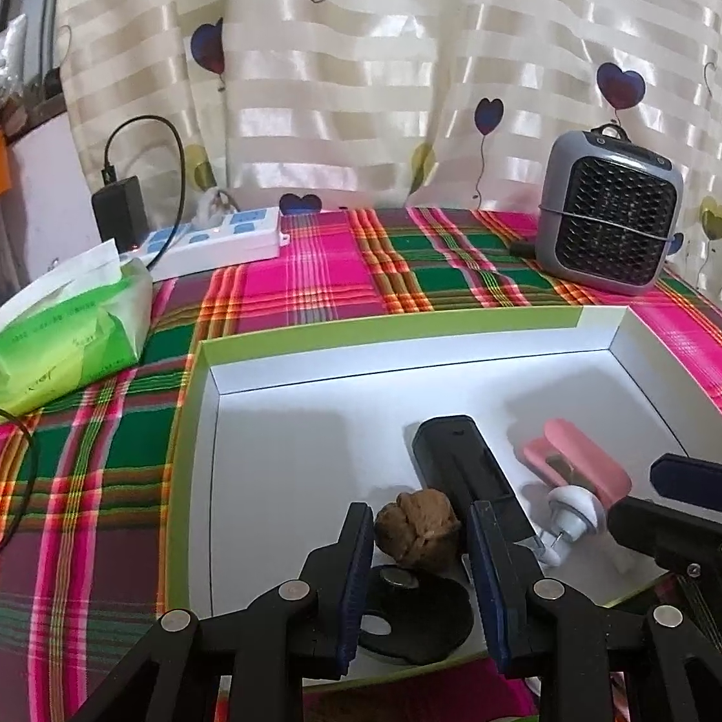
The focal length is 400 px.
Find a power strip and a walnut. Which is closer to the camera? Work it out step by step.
Power strip: at (218, 246), depth: about 27.9 cm
Walnut: at (416, 531), depth: about 11.8 cm
Compare the depths: 11.8 < 27.9
Answer: walnut
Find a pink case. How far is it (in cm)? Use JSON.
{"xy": [576, 462], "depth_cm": 14.7}
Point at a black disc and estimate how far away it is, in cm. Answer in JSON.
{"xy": [419, 617], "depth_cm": 10.5}
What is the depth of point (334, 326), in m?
0.178
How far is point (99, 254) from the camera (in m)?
0.174
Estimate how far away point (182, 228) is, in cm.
29.3
